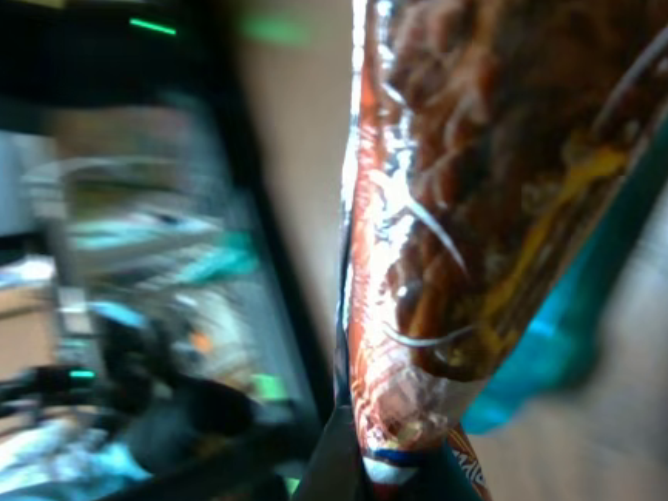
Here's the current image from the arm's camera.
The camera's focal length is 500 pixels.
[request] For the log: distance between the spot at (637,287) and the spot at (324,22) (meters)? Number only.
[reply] 0.174
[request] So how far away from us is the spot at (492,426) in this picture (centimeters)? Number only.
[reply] 18.1
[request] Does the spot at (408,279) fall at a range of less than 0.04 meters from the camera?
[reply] nope
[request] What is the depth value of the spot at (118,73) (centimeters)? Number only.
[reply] 28.5
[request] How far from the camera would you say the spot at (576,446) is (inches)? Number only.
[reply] 6.0
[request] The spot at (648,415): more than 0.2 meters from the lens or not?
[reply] nope
